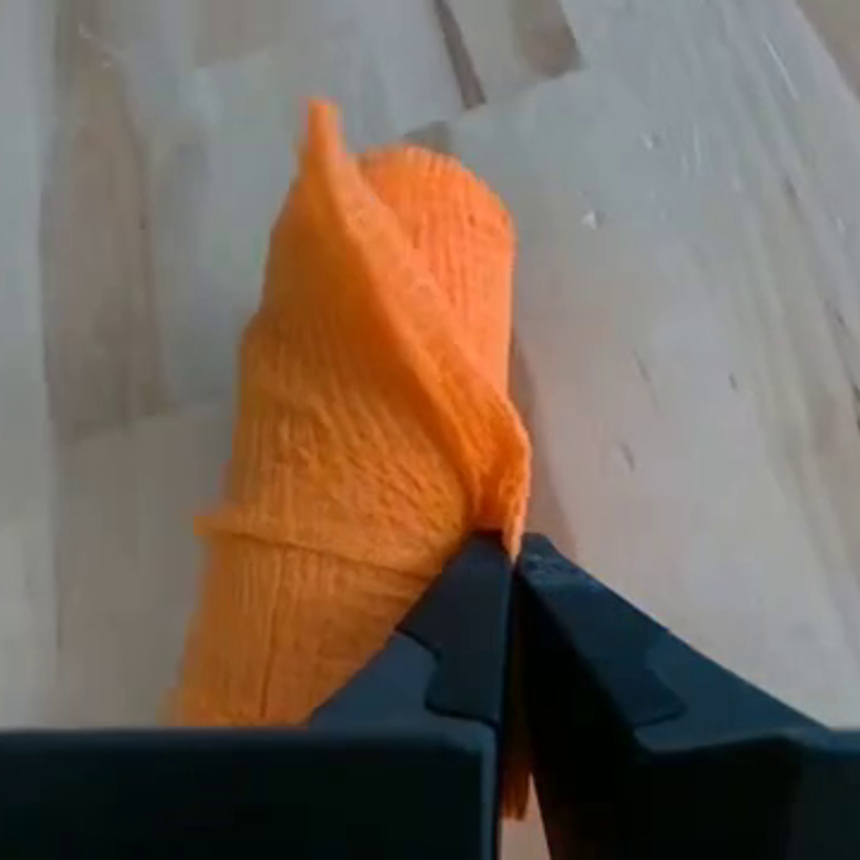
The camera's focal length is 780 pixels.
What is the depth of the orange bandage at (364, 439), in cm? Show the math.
Physical span ≈ 4.5 cm
Edges: (240, 409), (530, 481)
Span in pixels = sqrt((530 - 240)^2 + (481 - 409)^2) = 299 px
Depth = focal length * physical span / span in pixels = 780 * 4.5 / 299 = 11.7 cm
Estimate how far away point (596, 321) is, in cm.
14.3
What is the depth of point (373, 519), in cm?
10.7
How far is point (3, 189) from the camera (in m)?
0.19
